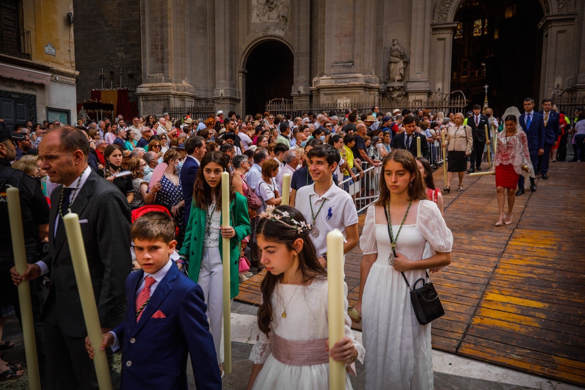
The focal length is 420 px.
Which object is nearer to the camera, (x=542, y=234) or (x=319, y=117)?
(x=542, y=234)

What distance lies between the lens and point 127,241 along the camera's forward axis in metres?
2.69

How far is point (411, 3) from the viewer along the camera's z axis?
2150cm

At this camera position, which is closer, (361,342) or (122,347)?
(122,347)

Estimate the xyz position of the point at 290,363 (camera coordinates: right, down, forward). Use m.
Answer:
(-0.01, 0.90, 2.24)

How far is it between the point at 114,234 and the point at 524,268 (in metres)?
5.54

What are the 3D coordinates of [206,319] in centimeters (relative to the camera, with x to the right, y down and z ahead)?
(-47, 68, 231)

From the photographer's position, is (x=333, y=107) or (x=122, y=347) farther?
(x=333, y=107)

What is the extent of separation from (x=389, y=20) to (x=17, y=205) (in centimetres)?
2265

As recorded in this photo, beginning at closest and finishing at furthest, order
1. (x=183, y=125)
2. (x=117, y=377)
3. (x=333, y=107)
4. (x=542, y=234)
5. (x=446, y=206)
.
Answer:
(x=117, y=377) < (x=542, y=234) < (x=446, y=206) < (x=183, y=125) < (x=333, y=107)

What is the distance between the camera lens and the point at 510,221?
7.80 meters

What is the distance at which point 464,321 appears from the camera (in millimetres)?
4559

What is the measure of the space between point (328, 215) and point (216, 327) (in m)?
1.41

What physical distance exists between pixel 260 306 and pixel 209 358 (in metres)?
0.38

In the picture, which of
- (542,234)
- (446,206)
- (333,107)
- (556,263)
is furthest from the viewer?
(333,107)

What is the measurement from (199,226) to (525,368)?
3.14 m

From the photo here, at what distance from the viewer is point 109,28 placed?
2788 cm

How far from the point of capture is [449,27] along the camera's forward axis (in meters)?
21.8

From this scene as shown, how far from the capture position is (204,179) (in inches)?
149

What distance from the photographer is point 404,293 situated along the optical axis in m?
2.92

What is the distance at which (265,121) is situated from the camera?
14195 millimetres

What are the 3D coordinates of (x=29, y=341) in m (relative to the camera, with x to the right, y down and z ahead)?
(-1.59, 0.89, 2.54)

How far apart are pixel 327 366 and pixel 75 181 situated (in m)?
1.91
